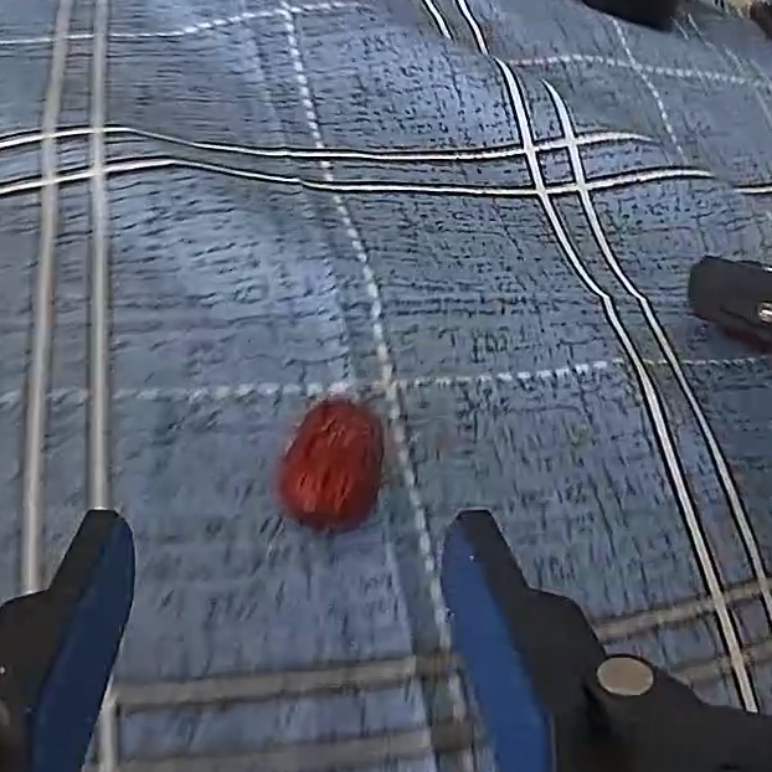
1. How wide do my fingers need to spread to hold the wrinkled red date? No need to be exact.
20 millimeters
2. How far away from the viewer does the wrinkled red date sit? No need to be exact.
152 millimeters
